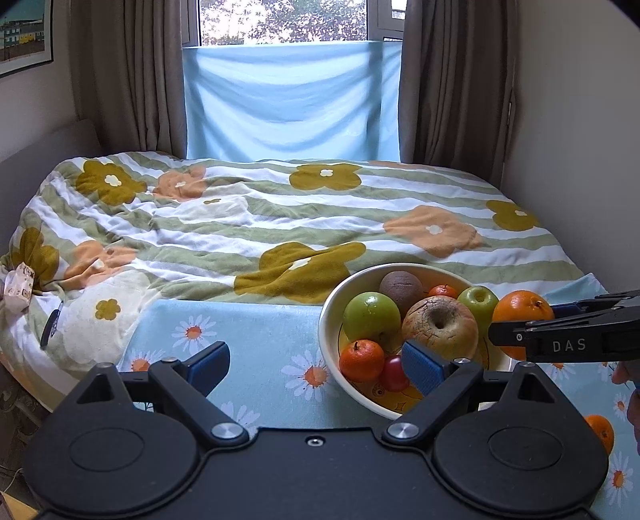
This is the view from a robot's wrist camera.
point [99, 117] camera distance:
1.08 meters.
lens-to-point [421, 417] distance:
0.07 meters.
straight-line distance point [198, 133] to point [331, 359]:
1.56 meters.
